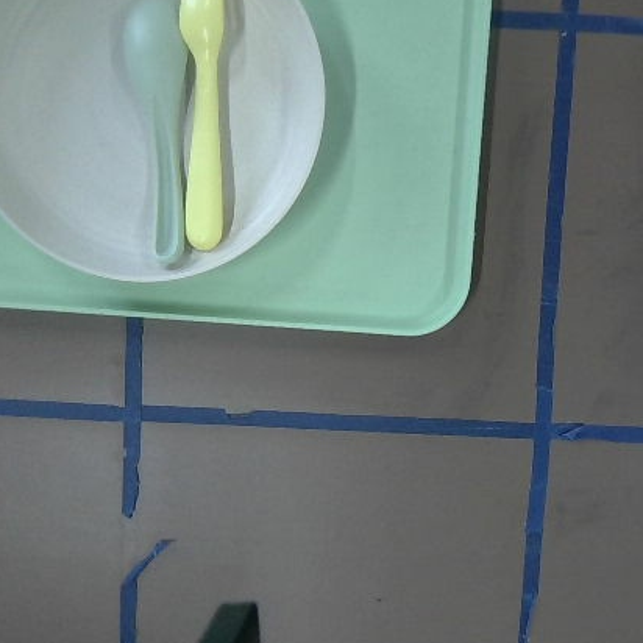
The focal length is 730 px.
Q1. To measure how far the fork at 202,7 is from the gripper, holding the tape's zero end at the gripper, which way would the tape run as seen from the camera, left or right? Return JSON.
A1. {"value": "left"}

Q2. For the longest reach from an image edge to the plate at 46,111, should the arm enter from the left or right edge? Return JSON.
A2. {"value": "right"}

